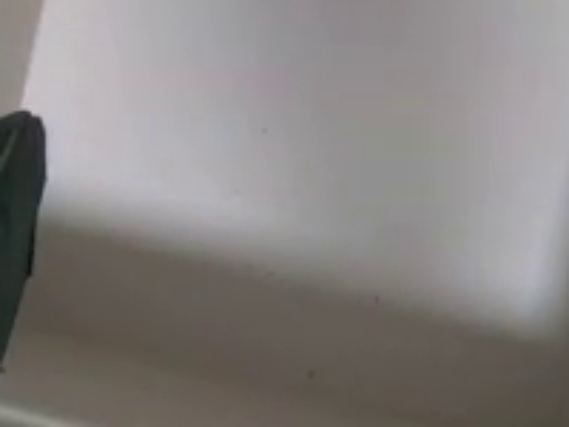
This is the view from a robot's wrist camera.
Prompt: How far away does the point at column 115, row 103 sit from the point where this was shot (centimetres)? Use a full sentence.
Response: From the viewpoint of this photo, the point at column 115, row 103 is 51.7 centimetres away.

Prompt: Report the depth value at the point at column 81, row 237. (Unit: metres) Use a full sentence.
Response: The estimated depth of the point at column 81, row 237 from the camera is 0.528 metres.

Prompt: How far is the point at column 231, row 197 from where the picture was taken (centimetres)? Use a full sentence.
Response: In camera coordinates, the point at column 231, row 197 has a depth of 51.9 centimetres.

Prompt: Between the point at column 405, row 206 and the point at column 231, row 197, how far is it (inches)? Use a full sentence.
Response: Taking depth into account, the point at column 231, row 197 and the point at column 405, row 206 are 3.8 inches apart.

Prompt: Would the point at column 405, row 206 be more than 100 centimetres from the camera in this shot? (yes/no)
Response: no

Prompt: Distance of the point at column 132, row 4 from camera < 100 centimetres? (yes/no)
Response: yes

